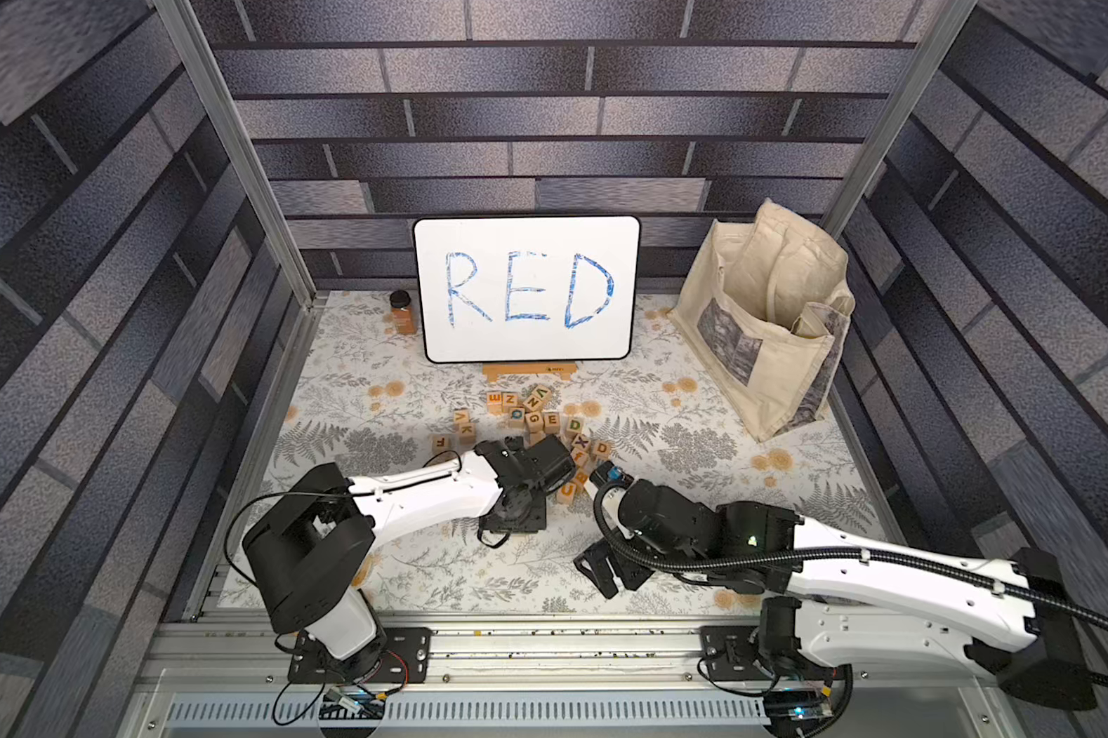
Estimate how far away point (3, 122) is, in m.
0.53
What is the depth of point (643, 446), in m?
0.98
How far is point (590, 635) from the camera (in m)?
0.79
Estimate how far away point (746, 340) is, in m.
0.88
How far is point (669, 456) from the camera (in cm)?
96.6
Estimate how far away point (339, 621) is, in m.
0.57
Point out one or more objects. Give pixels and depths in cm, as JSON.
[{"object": "small brown spice jar", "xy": [403, 313], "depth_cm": 110.1}, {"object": "wooden whiteboard stand", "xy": [492, 370], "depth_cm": 105.8}, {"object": "beige canvas tote bag", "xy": [762, 305], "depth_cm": 105.4}, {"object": "whiteboard with RED writing", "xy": [492, 289], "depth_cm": 97.9}]
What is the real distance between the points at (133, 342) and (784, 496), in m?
1.07
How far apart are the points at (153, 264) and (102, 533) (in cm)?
37.8
